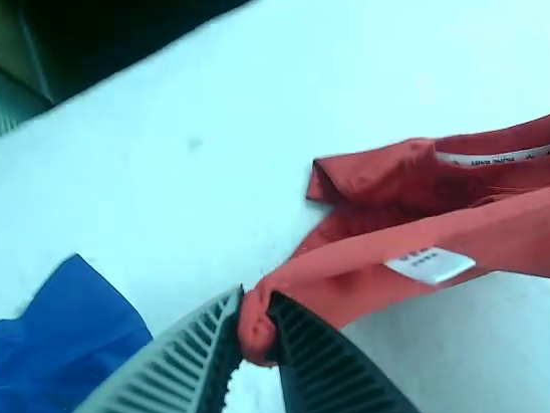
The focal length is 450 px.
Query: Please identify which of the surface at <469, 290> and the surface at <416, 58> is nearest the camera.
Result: The surface at <469, 290>
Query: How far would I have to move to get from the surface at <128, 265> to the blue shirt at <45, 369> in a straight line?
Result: 0.101 m
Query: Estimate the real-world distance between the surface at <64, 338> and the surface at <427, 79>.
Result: 0.364 m
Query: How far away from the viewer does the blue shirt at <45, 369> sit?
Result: 0.340 m
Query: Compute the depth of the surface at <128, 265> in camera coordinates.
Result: 0.398 m
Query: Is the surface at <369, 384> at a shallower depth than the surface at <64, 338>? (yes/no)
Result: Yes
